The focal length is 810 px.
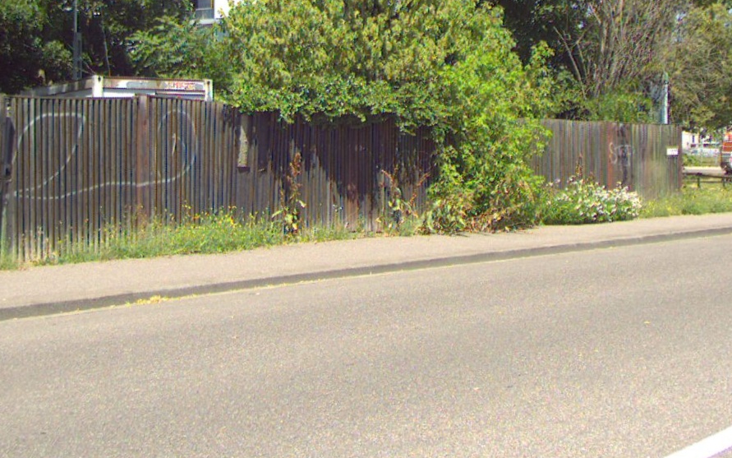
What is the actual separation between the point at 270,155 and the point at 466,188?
3303 millimetres

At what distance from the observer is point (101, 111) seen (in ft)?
33.4

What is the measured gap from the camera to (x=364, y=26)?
53.3 ft

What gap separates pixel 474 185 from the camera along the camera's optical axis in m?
15.2

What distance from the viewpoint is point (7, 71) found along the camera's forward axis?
31.9m

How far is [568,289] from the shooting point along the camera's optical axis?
29.8 feet

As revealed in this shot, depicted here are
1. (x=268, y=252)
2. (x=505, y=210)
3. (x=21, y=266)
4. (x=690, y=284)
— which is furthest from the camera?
(x=505, y=210)

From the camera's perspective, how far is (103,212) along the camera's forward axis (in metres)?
10.3

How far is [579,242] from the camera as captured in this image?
13.8 m

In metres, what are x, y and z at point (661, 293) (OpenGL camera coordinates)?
(2.99, -0.60, -9.01)

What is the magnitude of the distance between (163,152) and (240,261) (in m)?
2.31

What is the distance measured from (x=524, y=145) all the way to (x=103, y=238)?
26.7 feet

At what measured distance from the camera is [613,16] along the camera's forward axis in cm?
2151

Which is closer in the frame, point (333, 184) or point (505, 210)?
point (333, 184)

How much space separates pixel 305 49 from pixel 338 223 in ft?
21.4

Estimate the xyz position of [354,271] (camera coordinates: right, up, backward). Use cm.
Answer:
(-16, -48, -988)

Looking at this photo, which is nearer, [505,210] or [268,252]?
[268,252]

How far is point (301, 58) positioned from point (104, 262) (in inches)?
351

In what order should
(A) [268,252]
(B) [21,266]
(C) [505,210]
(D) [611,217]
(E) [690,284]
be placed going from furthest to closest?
(D) [611,217]
(C) [505,210]
(A) [268,252]
(E) [690,284]
(B) [21,266]

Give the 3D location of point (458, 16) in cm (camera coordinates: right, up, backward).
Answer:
(222, 490, -1959)

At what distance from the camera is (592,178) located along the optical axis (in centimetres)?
1832

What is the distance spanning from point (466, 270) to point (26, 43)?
2126 centimetres

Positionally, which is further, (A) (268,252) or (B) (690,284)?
(A) (268,252)
